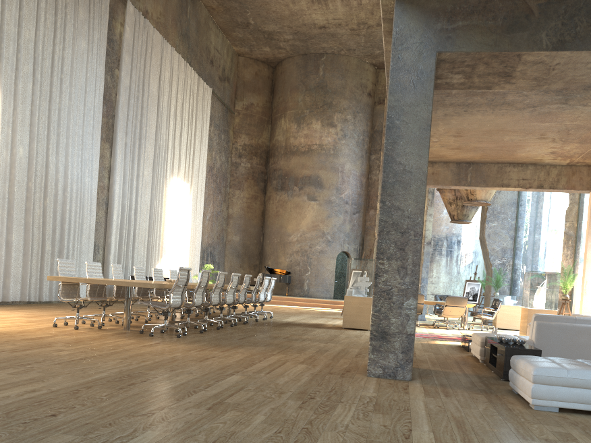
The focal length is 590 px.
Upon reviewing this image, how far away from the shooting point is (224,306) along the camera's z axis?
19.5 metres

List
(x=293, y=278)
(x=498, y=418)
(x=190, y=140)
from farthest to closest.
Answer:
(x=293, y=278)
(x=190, y=140)
(x=498, y=418)

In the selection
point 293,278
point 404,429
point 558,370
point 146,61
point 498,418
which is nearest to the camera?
point 404,429

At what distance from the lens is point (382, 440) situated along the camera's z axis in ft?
11.0

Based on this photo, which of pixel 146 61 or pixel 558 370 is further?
pixel 146 61

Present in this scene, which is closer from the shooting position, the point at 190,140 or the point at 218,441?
the point at 218,441

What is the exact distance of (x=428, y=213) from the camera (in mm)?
19575

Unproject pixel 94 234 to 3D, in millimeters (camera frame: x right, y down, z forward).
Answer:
(-5563, 374, 16390)

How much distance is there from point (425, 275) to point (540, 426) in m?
15.5

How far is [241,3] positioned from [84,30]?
9.89 m

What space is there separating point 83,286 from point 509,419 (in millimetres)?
13382

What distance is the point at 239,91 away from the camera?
29340mm

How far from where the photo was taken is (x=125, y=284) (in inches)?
317

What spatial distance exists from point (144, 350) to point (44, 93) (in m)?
9.27

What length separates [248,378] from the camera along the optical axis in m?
5.22

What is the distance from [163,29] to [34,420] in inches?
759

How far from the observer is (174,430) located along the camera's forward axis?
10.6ft

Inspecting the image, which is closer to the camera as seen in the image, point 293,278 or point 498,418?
point 498,418

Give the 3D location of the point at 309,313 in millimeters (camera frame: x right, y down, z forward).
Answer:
(450, 2957, 18969)

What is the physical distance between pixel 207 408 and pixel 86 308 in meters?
10.4

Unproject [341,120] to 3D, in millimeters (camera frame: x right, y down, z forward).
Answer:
(2084, -4592, 28257)

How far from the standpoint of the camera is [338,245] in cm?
2777

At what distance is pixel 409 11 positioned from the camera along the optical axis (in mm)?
6247
